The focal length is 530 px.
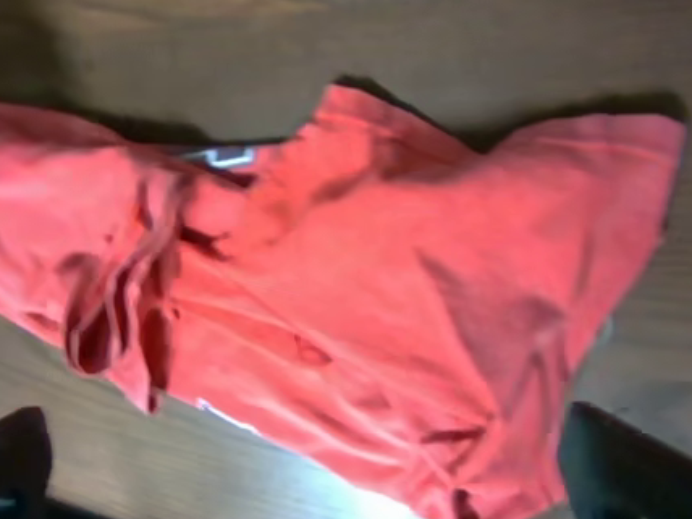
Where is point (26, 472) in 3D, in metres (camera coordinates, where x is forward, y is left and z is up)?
(0.083, 0.054, -0.036)

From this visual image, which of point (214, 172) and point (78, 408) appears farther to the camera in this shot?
point (78, 408)

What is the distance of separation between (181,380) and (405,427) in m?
0.163

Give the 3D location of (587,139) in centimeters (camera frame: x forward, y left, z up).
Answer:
(22.4, -9.9, 4.9)

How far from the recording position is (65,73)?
0.328 meters

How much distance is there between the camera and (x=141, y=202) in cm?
31.0

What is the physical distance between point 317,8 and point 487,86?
95 millimetres

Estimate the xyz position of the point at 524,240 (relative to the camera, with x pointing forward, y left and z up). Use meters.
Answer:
(0.228, -0.075, 0.008)

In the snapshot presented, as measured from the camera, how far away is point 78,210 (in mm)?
324

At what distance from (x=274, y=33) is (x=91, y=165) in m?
0.137

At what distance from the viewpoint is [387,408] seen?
297mm

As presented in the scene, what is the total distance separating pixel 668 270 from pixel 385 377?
140 mm

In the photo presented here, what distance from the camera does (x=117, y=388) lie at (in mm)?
386

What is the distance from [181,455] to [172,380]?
0.221 feet

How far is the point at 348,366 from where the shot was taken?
0.298 metres

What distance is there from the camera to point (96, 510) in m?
0.431

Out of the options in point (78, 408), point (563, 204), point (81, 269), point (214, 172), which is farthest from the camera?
point (78, 408)

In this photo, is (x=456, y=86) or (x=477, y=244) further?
(x=456, y=86)

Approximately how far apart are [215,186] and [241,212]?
2.3 cm

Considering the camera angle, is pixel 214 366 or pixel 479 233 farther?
pixel 214 366

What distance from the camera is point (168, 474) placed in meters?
0.392

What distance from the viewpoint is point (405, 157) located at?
0.255 metres

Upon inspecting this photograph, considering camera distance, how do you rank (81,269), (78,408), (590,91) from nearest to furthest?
(590,91) → (81,269) → (78,408)
